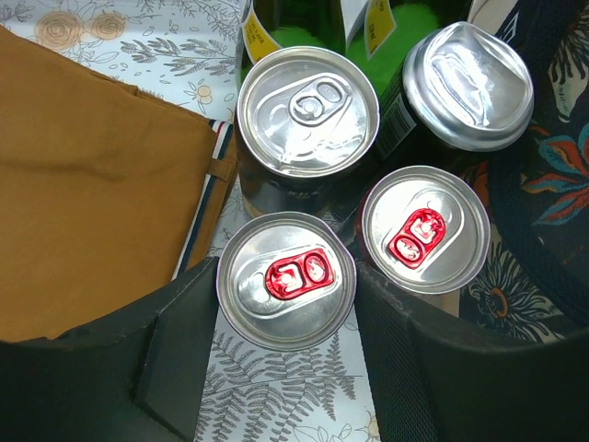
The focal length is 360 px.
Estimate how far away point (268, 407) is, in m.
0.24
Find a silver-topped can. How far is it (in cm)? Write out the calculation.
Position in the image: (285, 272)
Edges: (242, 229), (328, 336)
Apparent size = √((328 - 242)² + (336 - 229)²) = 137 px
Actual size ≈ 4.8 cm
Depth = focal length · actual size / apparent size = 360 · 4.8 / 137 = 12.6 cm
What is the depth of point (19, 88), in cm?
24.1
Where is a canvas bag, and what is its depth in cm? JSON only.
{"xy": [117, 177], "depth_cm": 24.3}
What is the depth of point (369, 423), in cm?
24.4
